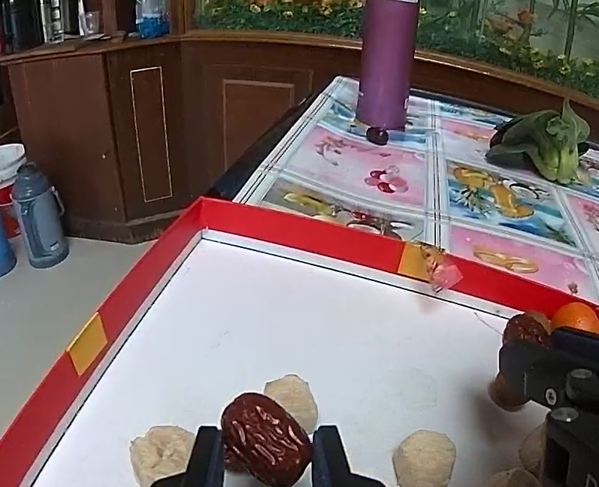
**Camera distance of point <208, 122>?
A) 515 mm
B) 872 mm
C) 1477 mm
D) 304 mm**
C

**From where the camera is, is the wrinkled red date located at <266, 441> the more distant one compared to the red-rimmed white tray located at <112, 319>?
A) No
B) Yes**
A

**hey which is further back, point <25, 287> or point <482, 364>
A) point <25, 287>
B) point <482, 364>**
A

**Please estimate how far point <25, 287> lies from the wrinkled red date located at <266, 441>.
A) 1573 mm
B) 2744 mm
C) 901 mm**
A

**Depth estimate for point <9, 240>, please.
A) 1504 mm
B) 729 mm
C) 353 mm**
A

